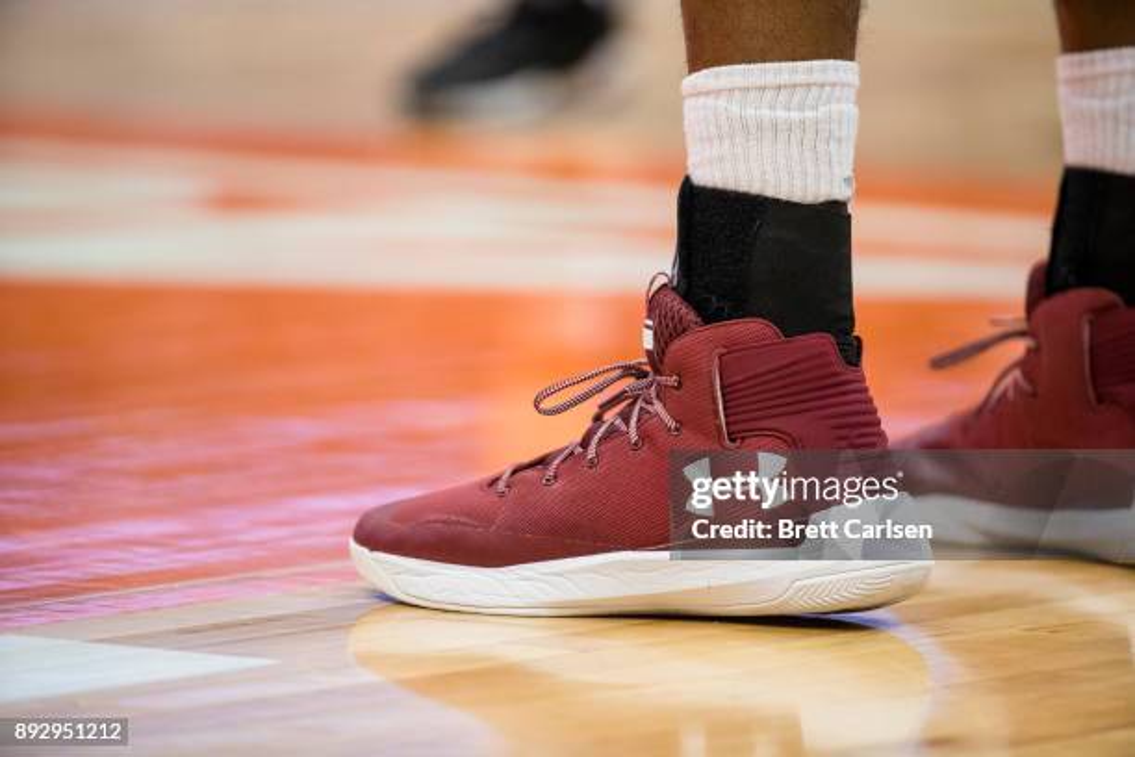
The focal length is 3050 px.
Query: How wide is the white ankle sock at (774, 128) where the fingers would close on it? A rough figure will do.
Result: 9 cm
Query: Check the length of the white rubber sole at (640, 587). A rough figure will do.
Result: 30 cm
Query: How long is the maroon basketball shoe at (624, 487) at its longest point? A rough figure will do.
Result: 29 cm
Query: Let me know the depth of the shoe tongue at (666, 323). A rough figure will do.
Result: 169 cm
Query: In the actual world, the white rubber sole at (640, 587) is how far from the maroon basketball shoe at (624, 487)? A rough figure will do.
Result: 6 cm
